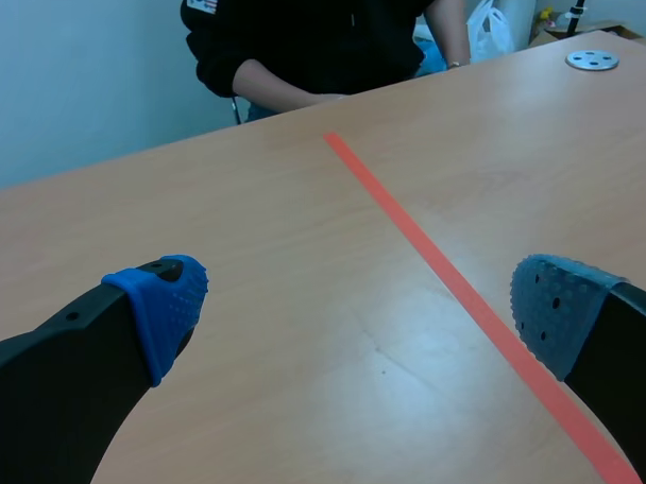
distance from camera to the surface at (x=156, y=108) (cm)?
=> around 94.5 centimetres
Who's closer to the camera, the surface at (x=366, y=439) or the surface at (x=442, y=342)?
=> the surface at (x=366, y=439)
What's the range from the camera to the surface at (x=449, y=426) (cm)?
=> around 28.3 centimetres
